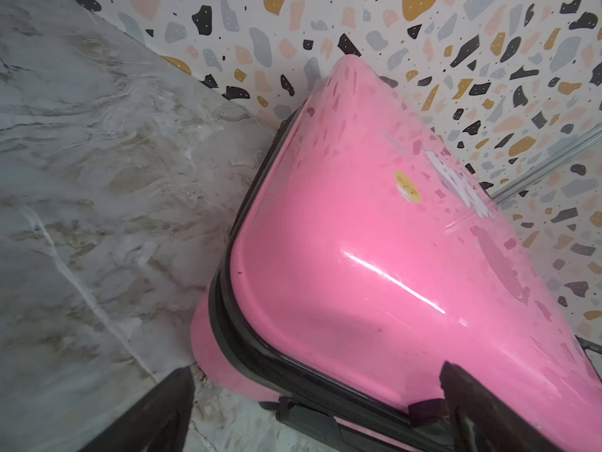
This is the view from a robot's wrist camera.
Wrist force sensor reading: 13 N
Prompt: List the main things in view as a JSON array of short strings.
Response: ["suitcase", "marble-patterned surface", "speckled terrazzo-patterned surface", "gripper fingers"]

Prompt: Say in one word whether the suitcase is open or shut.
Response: Shut

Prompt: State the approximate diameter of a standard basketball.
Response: About 24 cm

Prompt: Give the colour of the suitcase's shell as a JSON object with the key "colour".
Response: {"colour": "pink"}

Prompt: Depth reading at the surface at (42, 371)?
Response: About 19.2cm.

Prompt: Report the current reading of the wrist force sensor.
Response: 13 N

